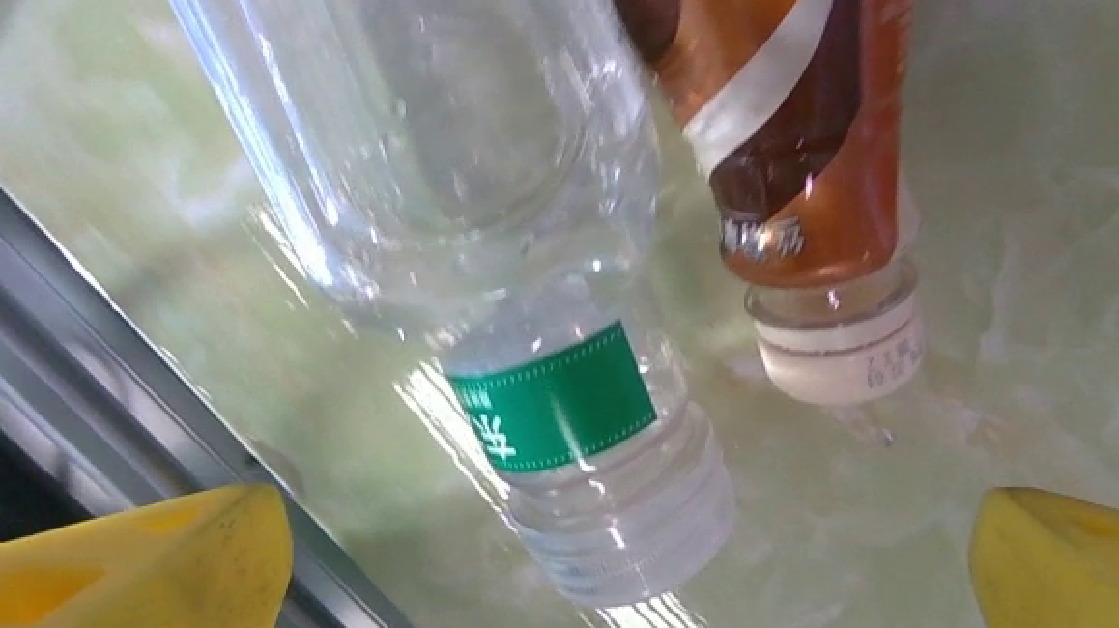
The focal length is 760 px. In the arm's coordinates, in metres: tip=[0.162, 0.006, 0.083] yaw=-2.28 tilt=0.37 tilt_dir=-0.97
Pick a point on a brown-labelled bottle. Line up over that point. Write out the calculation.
Brown-labelled bottle: pixel (803, 68)
Where the gripper would land: (611, 401)
Offset right in the picture ~ 0.029 m
Offset up in the picture ~ 0.052 m
Picture right, in the arm's axes = (cos(yaw), sin(yaw)) = (cos(-2.28), sin(-2.28)) = (-0.651, -0.759)
Picture up, in the arm's axes = (-sin(yaw), cos(yaw)) = (0.759, -0.651)
Move = offset right * picture right + offset up * picture up = 0.029 * (-0.651, -0.759) + 0.052 * (0.759, -0.651) = (0.021, -0.056) m
Goal = tip + move = (0.162, 0.006) + (0.021, -0.056) = (0.183, -0.050) m
Length of the move = sqrt(0.021**2 + (-0.056)**2) = 0.060 m
Already lined up (within 0.02 m)? 0.060 >= 0.02, so no
